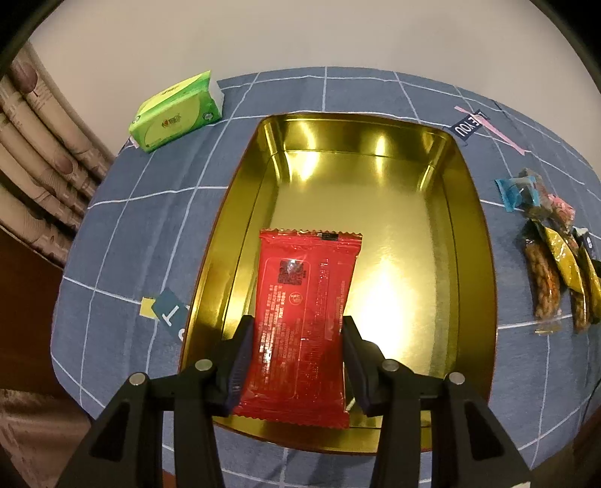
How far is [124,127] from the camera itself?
0.45m

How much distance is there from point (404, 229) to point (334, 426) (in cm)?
15.1

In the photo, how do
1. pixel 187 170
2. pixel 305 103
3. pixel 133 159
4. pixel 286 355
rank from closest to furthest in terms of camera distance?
pixel 286 355, pixel 187 170, pixel 305 103, pixel 133 159

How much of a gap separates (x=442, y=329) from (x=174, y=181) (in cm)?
30.3

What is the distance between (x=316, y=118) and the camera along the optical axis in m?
0.17

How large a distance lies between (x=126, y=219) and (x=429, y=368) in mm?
344

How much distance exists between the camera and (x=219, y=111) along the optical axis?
0.26 metres

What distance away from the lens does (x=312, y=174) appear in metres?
0.20

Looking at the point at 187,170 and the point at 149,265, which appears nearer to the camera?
the point at 149,265

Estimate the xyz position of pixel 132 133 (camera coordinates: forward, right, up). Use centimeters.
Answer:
(23.2, -23.7, 18.1)

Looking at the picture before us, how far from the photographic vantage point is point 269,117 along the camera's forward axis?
17.8cm

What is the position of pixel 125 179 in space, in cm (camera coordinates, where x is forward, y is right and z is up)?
(26.4, -25.8, 12.0)

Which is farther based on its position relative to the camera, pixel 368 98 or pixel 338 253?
pixel 368 98

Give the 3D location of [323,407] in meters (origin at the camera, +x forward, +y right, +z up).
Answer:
(0.095, 0.013, -0.072)

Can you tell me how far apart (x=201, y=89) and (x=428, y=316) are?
13.72 inches

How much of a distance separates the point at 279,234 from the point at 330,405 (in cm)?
10.0

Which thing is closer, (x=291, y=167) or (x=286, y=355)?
(x=286, y=355)

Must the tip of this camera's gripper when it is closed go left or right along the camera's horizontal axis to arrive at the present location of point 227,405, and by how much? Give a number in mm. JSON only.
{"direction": "left", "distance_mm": 23}

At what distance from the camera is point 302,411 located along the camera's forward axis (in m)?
0.09

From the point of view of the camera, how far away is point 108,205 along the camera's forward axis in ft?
0.82

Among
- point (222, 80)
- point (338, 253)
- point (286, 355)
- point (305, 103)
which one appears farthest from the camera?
point (222, 80)

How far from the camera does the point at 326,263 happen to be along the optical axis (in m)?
0.13

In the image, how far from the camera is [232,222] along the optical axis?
6.20 inches

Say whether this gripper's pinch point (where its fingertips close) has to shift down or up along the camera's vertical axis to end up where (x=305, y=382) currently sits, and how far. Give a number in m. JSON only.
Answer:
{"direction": "down", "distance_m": 0.026}

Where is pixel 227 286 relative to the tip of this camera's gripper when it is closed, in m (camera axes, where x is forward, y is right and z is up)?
(0.027, -0.048, 0.015)

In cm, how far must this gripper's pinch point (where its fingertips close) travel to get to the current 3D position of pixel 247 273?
6.0

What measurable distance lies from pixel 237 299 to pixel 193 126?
26.2cm
